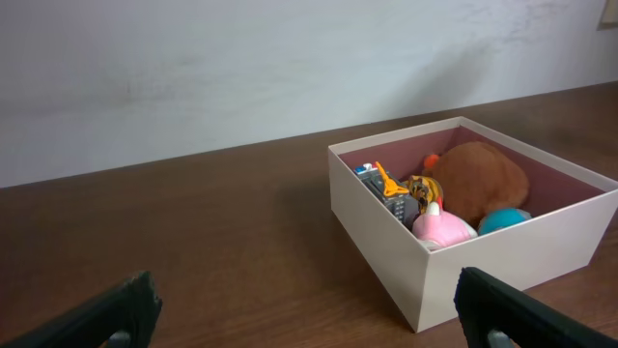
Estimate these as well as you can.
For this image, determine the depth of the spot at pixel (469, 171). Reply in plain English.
It's 32.9 centimetres away.
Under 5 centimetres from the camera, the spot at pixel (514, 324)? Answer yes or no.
no
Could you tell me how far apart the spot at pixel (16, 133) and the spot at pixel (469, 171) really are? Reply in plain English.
The distance is about 69.2 centimetres.
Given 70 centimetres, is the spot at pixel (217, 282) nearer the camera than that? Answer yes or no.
yes
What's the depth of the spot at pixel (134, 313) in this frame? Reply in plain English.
Around 8.3 centimetres.
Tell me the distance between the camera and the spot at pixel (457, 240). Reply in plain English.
Close to 28.6 centimetres.
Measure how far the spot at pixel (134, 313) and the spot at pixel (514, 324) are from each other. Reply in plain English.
The distance is about 9.4 centimetres.
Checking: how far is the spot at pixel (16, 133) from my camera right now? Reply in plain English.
It's 52.2 centimetres away.
